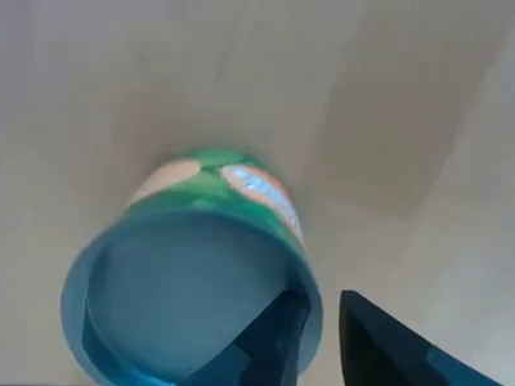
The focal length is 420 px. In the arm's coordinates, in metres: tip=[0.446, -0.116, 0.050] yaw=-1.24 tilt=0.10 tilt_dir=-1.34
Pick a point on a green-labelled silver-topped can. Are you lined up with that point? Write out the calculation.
Green-labelled silver-topped can: pixel (178, 275)
Where the gripper would land: (293, 245)
Offset right in the picture: about -0.036 m
Offset up in the picture: about 0.006 m, ignoring height (the point only appears below the landing spot because of the viewpoint)
Picture right, in the arm's axes = (cos(yaw), sin(yaw)) = (cos(-1.24), sin(-1.24)) = (0.325, -0.946)
Picture up, in the arm's axes = (-sin(yaw), cos(yaw)) = (0.946, 0.325)
Move = offset right * picture right + offset up * picture up = -0.036 * (0.325, -0.946) + 0.006 * (0.946, 0.325) = (-0.006, 0.036) m
Goal = tip + move = (0.446, -0.116) + (-0.006, 0.036) = (0.440, -0.080) m
Distance to move = sqrt((-0.006)^2 + 0.036^2) = 0.036 m
Lined up (within 0.02 m)? 0.036 >= 0.02, so no
